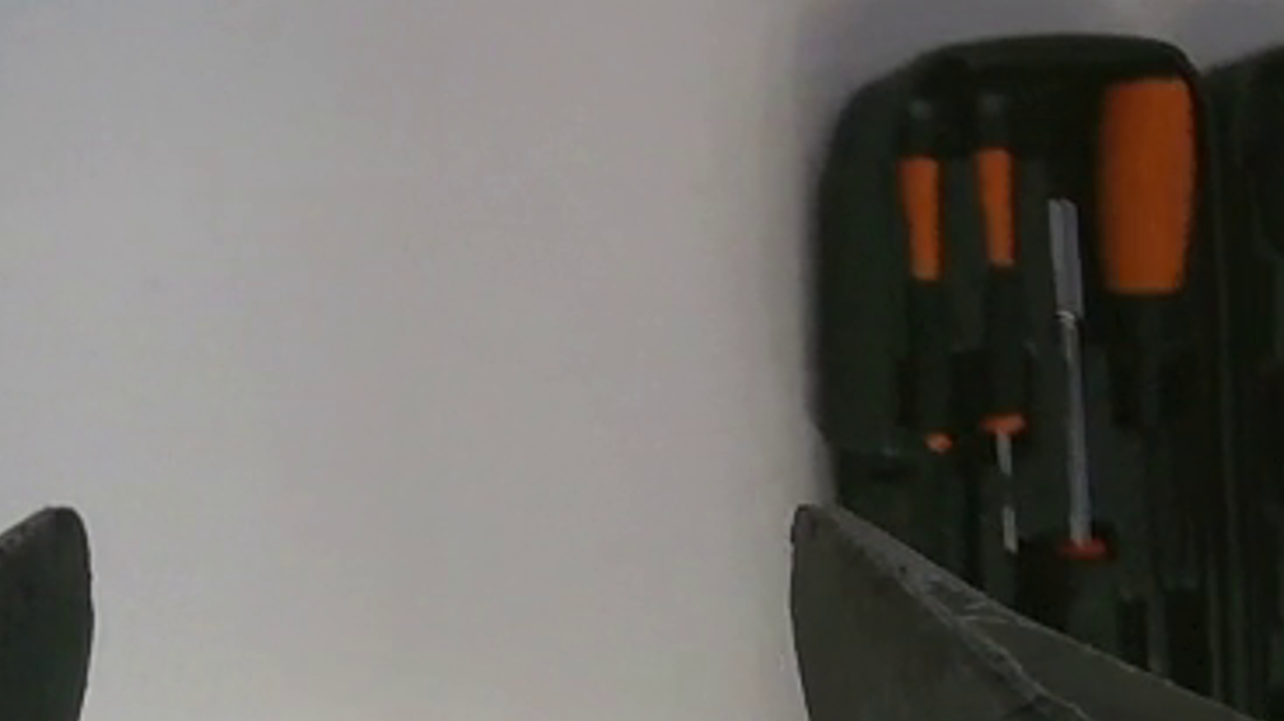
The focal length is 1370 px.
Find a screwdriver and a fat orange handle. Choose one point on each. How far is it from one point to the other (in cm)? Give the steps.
Screwdriver: at (995, 145), depth ≈ 37.7 cm
Fat orange handle: at (1142, 110), depth ≈ 39.6 cm
Gap in the image plane ≈ 5.3 cm
Depth gap = 39.6 - 37.7 = 1.9 cm
Straight-line distance = sqrt(gap in the image plane^2 + depth gap^2) = sqrt(5.3^2 + 1.9^2) = 5.6 cm
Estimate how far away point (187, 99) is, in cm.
29.2
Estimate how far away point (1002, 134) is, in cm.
37.8
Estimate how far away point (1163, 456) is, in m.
0.417
